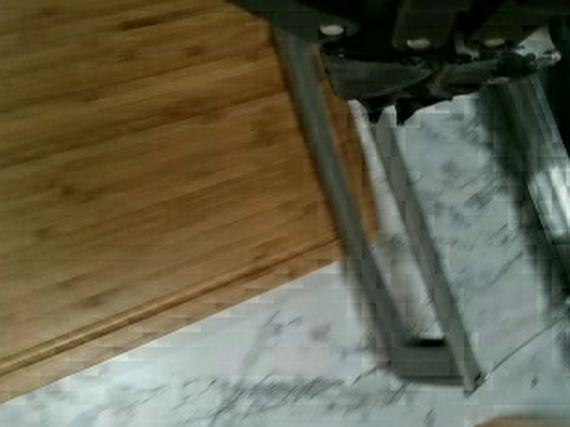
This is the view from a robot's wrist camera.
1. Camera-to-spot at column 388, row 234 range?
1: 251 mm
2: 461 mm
2
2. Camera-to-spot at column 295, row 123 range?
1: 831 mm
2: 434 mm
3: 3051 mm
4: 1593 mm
2
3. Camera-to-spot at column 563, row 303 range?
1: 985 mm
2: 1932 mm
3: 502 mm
3
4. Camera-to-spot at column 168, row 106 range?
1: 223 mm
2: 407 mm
2
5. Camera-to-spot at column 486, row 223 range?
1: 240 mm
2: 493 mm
2
